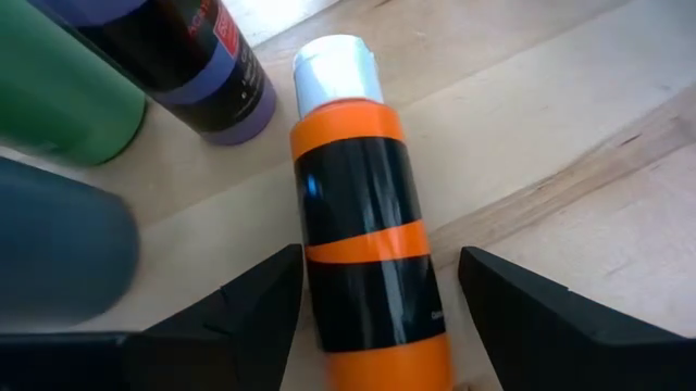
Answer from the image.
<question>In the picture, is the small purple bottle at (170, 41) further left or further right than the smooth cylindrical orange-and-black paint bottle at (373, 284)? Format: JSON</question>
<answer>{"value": "left"}</answer>
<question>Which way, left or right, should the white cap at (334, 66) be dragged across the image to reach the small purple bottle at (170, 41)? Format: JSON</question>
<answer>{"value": "left"}</answer>
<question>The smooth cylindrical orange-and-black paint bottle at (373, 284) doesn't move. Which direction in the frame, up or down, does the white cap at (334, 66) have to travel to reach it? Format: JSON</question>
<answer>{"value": "down"}</answer>
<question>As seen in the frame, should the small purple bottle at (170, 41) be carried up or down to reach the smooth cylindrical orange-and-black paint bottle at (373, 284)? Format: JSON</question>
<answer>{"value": "down"}</answer>
